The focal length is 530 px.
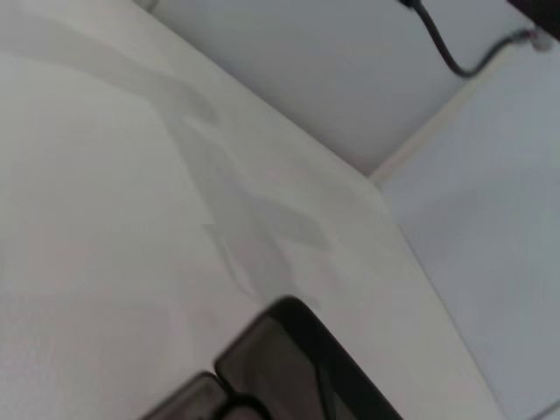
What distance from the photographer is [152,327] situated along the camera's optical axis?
23.5cm

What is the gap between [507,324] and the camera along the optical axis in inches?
18.79

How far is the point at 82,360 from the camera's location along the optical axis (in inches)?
7.83

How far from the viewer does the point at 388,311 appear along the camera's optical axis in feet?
1.426

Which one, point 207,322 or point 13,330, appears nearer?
point 13,330

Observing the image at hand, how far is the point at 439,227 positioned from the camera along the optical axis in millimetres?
569

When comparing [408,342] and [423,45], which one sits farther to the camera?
[423,45]

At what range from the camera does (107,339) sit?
0.701ft

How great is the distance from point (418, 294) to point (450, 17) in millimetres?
296

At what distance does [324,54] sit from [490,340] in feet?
1.074

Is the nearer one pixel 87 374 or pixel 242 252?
pixel 87 374

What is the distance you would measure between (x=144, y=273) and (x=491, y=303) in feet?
1.171

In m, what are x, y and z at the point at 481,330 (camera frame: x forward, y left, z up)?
(0.491, -0.180, -0.110)

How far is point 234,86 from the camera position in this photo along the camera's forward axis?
21.39 inches

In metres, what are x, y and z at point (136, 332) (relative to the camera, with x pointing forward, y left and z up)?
(0.226, 0.064, -0.051)

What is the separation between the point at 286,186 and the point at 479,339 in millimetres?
227

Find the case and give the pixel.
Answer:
(302,367)

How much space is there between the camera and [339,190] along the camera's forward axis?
567 mm
